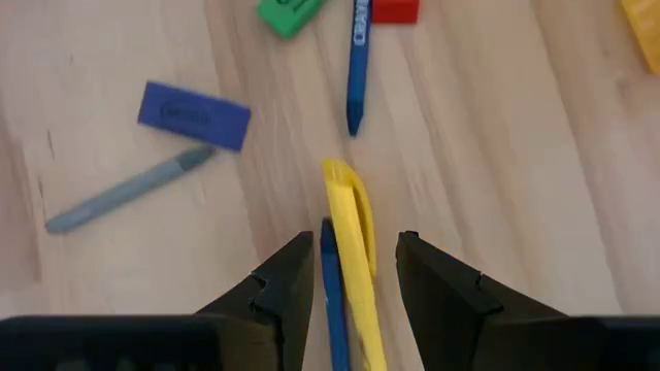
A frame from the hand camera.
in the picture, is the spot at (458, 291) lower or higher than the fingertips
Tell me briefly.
In the picture, the spot at (458, 291) appears lower than the fingertips.

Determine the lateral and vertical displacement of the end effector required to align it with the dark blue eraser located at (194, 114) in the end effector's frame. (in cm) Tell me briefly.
7.2 cm left and 3.3 cm up in the gripper frame.

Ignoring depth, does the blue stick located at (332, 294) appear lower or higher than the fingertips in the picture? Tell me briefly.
In the picture, the blue stick located at (332, 294) appears lower than the fingertips.

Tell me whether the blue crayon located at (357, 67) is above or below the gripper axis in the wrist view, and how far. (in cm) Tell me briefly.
5.4 cm up.

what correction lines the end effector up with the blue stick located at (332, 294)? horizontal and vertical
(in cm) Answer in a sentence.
Move the gripper 0.8 cm left and 3.5 cm down.

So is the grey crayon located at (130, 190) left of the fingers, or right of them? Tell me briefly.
Left, as far as I can tell.

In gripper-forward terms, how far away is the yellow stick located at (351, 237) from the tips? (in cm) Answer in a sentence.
The yellow stick located at (351, 237) is 2.7 cm ahead.

